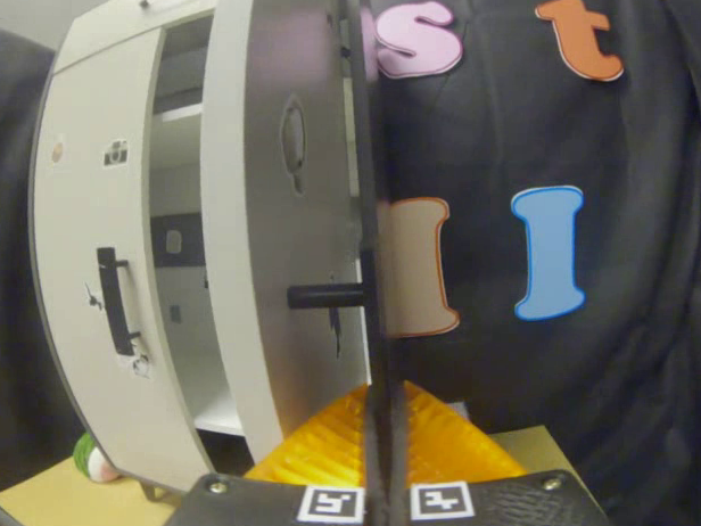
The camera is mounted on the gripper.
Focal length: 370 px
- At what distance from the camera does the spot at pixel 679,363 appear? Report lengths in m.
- Around 0.563m.
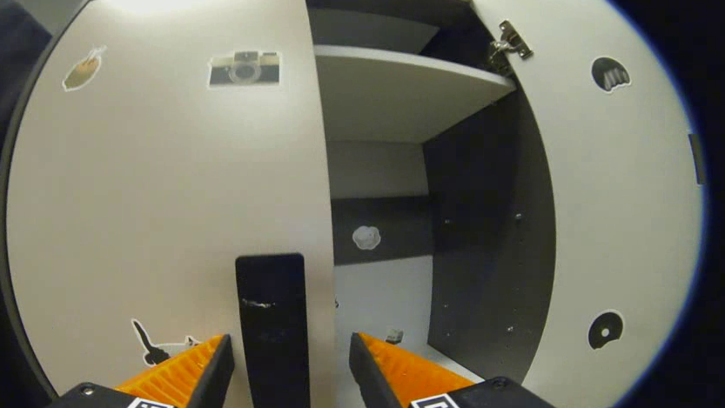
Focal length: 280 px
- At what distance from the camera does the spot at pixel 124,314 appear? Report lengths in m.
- Around 0.105m.
